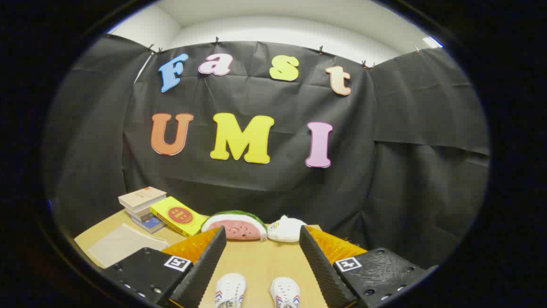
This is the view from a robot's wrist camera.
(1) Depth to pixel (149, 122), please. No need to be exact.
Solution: 33 inches
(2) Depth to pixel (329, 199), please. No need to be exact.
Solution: 36 inches
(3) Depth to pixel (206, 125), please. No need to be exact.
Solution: 35 inches
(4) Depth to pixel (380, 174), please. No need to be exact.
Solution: 31 inches
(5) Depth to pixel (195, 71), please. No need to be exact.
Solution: 34 inches
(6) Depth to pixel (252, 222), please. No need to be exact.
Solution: 24 inches
